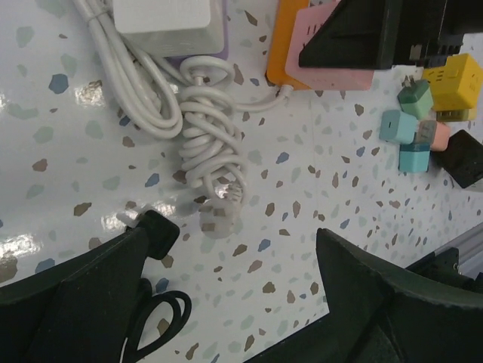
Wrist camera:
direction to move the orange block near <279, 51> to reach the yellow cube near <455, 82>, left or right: right
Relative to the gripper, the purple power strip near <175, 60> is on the left.
